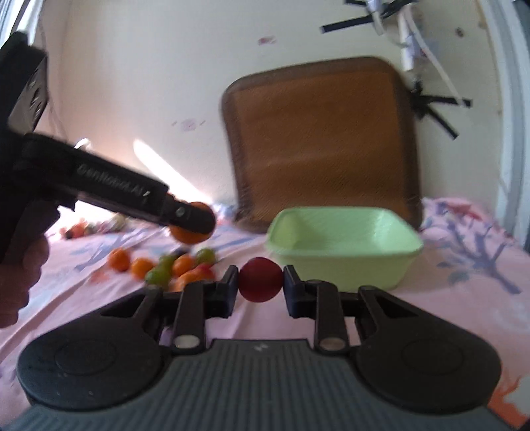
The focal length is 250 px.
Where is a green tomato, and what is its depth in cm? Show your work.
Position in the image: (205, 255)
Edge pixels: (195, 256), (216, 256)
Apparent span = 216 - 195 = 21 px
Physical span ≈ 2.8 cm
Distance from the camera = focal length * physical span / apparent span = 250 * 2.8 / 21 = 33.3 cm
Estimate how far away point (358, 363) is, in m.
0.047
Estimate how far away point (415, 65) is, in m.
0.338
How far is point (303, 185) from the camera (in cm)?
49.0
